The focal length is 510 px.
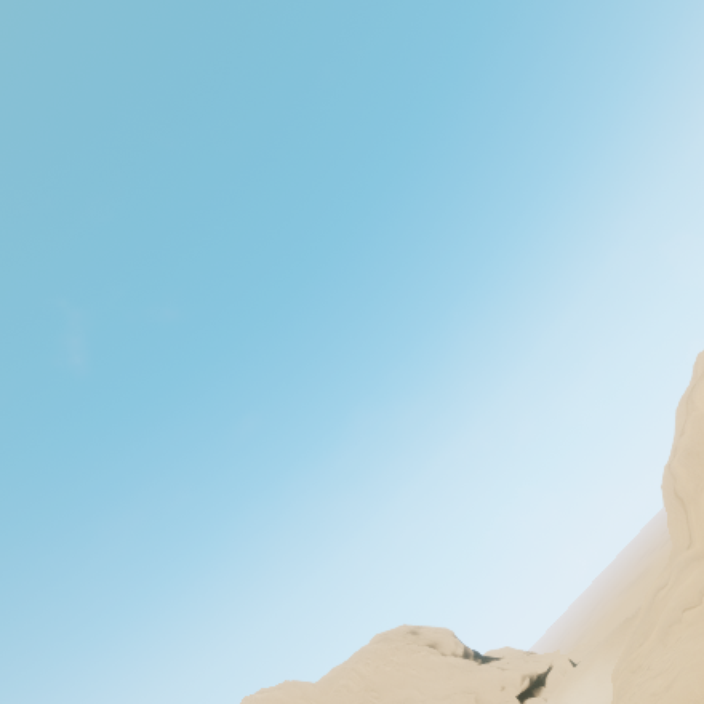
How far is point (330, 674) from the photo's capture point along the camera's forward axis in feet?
238

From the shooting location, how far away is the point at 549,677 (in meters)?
58.0

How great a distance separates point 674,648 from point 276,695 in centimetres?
7212

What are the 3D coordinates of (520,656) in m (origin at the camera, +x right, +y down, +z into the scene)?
(22.47, 39.54, 69.17)

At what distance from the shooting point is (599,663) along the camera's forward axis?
49933 millimetres

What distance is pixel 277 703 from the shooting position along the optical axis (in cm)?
7224

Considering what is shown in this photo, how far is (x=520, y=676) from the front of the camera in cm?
5796

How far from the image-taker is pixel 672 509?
18.5 m

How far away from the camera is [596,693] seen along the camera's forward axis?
150 ft

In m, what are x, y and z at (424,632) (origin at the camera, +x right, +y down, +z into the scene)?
(10.73, 39.46, 75.48)

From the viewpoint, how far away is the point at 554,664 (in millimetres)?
59192

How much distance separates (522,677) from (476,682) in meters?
5.18

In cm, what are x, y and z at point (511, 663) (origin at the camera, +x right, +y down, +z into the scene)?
(1899, 3614, 6204)

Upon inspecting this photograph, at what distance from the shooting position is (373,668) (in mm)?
68893
